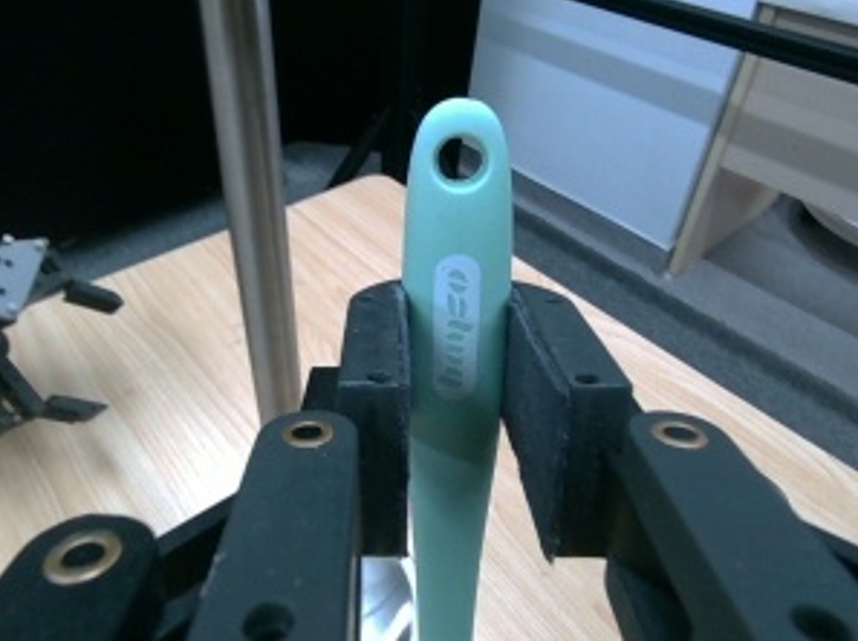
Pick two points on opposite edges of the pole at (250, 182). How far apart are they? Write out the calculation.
Physical span ≈ 1.6 cm
Edge pixels: (224, 186), (282, 179)
Span in pixels = √((282 - 224)² + (186 - 179)²) = 58 px
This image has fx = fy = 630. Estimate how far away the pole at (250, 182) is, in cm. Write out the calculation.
Distance = focal length · physical span / span in pixels = 630 · 1.6 / 58 = 17.4 cm
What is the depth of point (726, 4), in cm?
129.1
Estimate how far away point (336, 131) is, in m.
2.03
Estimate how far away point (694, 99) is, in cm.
142.3
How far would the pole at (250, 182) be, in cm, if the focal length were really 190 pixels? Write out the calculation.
Distance = focal length · physical span / span in pixels = 190 · 1.6 / 58 = 5.2 cm
